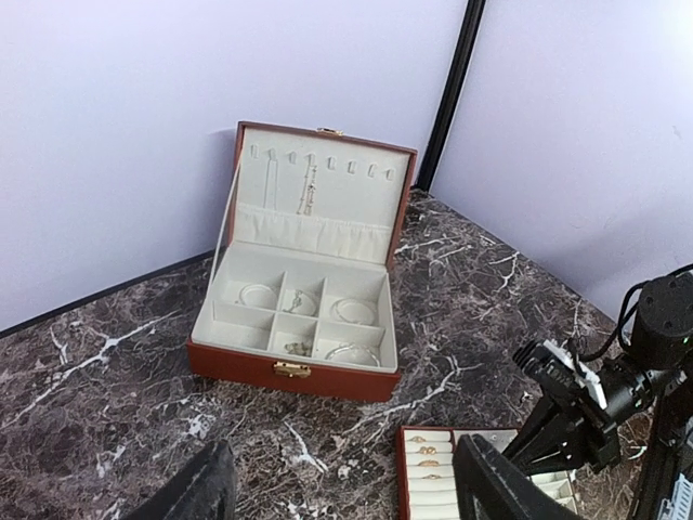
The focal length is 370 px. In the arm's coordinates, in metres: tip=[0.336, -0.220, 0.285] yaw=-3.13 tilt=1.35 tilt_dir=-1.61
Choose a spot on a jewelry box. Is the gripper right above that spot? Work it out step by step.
Jewelry box: at (295, 319)
Going straight down, the gripper lands: below the image
Error right in the image: about -0.015 m
Error up in the image: about 0.277 m
Image right, in the arm's axes = (cos(yaw), sin(yaw)) = (cos(-3.13), sin(-3.13)) = (-1.000, -0.012)
Image up, in the arm's axes = (-sin(yaw), cos(yaw)) = (0.012, -1.000)
Move = error right * image right + error up * image up = -0.015 * (-1.000, -0.012) + 0.277 * (0.012, -1.000) = (0.018, -0.277) m
Goal = tip + move = (0.336, -0.220) + (0.018, -0.277) = (0.354, -0.497) m
Length of the move = sqrt(0.018^2 + (-0.277)^2) = 0.278 m
Lined up (within 0.02 m)? 0.278 >= 0.02, so no
